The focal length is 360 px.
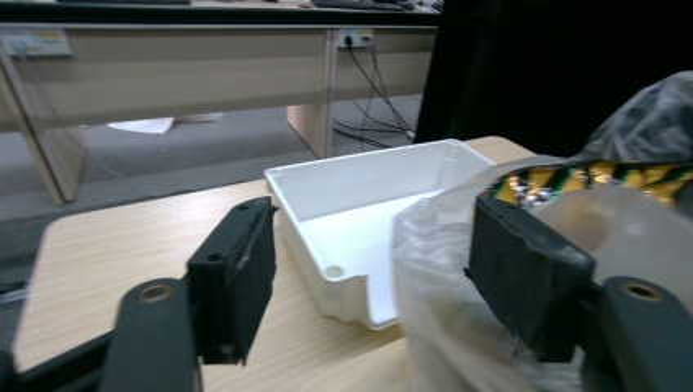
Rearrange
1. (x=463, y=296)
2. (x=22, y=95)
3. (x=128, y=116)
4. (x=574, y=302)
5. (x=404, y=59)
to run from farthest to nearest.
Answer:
(x=404, y=59) > (x=128, y=116) > (x=22, y=95) > (x=463, y=296) > (x=574, y=302)

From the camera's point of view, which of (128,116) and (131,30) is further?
(128,116)

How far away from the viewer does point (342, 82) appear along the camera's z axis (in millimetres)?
1782

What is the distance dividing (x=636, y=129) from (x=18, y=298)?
150.2cm

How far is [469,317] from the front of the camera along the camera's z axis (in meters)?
0.130

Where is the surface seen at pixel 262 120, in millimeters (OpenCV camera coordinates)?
(-568, -518, 2401)

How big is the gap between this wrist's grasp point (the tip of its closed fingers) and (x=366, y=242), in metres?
0.336

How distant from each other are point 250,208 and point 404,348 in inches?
11.21

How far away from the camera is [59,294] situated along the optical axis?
347mm

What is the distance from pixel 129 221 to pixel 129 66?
1.178m

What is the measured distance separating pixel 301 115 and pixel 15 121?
4.176ft

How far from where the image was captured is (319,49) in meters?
1.646

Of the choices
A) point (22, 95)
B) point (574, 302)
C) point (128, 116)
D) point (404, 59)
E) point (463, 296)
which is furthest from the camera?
point (404, 59)

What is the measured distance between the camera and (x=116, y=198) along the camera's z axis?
1.546 m

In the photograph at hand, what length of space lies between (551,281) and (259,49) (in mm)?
1644

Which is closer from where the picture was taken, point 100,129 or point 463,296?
point 463,296

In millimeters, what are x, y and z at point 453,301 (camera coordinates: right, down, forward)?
(42, 41, 139)

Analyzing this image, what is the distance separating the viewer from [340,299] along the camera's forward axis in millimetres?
316

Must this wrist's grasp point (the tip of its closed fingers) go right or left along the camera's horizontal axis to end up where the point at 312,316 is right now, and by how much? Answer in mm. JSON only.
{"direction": "left", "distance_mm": 42}

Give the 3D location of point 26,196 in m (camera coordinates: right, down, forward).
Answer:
(-1.352, 0.002, 1.489)

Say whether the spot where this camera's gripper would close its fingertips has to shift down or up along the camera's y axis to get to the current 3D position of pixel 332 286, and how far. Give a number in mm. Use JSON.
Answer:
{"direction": "down", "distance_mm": 67}

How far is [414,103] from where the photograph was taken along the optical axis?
2307mm

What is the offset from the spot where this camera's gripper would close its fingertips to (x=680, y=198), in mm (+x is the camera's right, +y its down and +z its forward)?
(206, -6, 114)

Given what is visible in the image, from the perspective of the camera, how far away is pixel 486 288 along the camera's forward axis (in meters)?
0.093

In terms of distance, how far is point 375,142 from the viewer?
2.122 meters

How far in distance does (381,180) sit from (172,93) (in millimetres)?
1301

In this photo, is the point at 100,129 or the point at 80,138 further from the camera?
the point at 100,129
